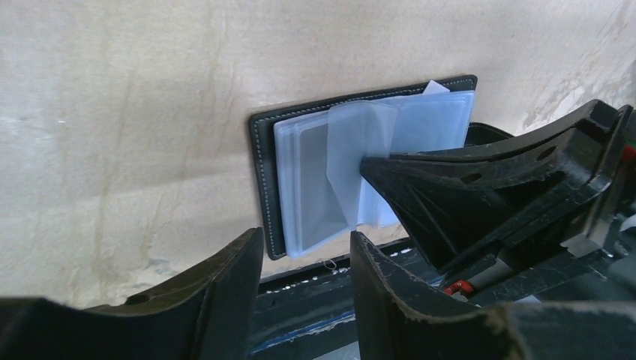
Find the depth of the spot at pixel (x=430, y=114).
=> Somewhere near 0.211 metres.
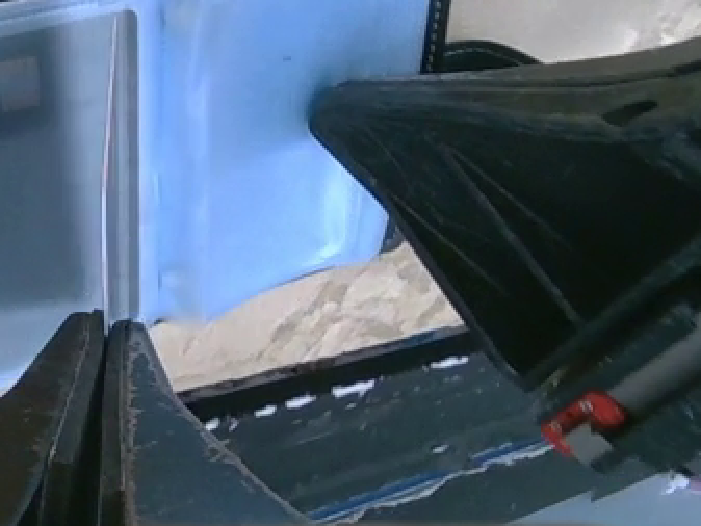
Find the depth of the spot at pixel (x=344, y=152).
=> Somewhere near 0.220 metres.
